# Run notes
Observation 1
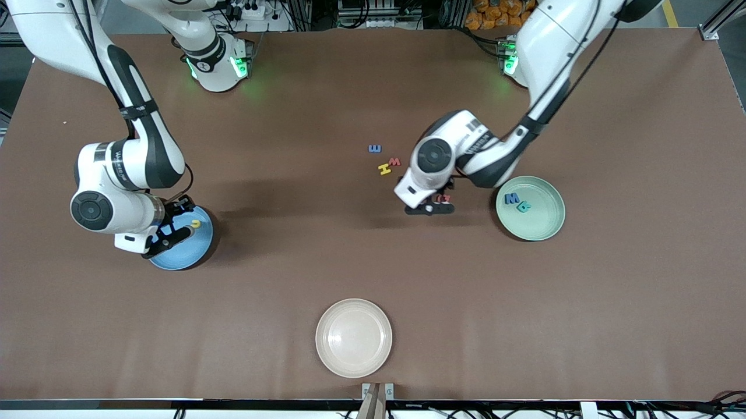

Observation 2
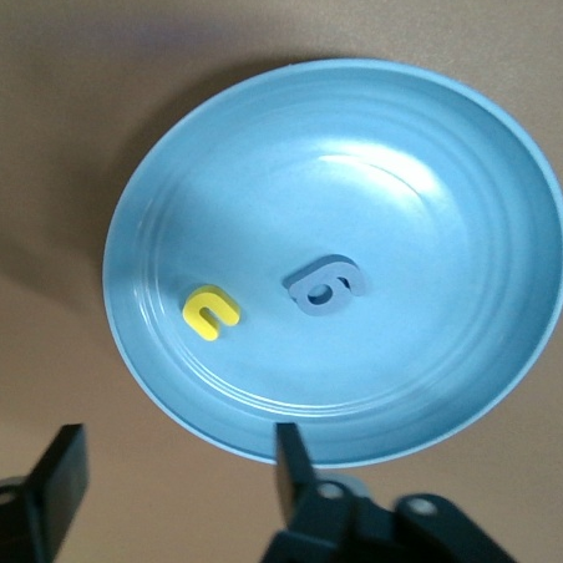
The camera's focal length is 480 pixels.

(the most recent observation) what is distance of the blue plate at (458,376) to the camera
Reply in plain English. 234 mm or so.
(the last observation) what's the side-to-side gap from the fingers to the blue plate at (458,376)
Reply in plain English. Maybe 132 mm to the right.
